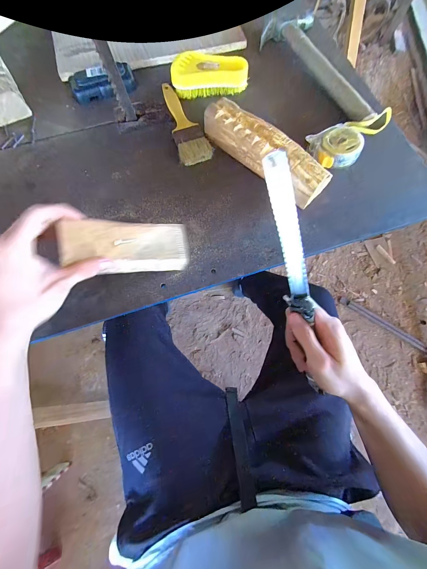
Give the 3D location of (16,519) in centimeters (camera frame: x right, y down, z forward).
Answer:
(-19.3, 23.1, 23.1)

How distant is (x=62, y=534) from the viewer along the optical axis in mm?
829

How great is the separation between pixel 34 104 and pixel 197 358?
89.0 cm

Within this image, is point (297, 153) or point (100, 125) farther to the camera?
point (100, 125)

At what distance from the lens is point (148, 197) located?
35.1 centimetres

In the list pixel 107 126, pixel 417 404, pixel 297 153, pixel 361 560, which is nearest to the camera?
pixel 361 560

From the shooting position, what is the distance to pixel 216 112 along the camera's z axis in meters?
0.343

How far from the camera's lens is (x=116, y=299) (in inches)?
12.28

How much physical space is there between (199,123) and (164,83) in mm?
119

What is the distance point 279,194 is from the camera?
0.225 m

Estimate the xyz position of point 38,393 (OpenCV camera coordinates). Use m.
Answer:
(-0.615, 0.384, 0.829)

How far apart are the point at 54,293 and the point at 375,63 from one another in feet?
7.057

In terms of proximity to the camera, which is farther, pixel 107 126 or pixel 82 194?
pixel 107 126

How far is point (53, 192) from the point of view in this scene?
0.347 metres

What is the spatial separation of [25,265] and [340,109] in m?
0.512

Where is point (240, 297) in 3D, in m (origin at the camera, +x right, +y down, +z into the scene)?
(0.126, 0.059, 1.080)

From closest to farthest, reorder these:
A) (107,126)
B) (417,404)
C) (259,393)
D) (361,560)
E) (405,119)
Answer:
1. (361,560)
2. (107,126)
3. (259,393)
4. (417,404)
5. (405,119)

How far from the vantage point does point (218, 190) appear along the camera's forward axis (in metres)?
0.358

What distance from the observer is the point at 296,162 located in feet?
1.062

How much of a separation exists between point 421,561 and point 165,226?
0.430m

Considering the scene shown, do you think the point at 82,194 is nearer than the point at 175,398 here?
Yes

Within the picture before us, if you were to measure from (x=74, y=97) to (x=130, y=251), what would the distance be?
13.33 inches

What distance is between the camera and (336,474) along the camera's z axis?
41.3 cm
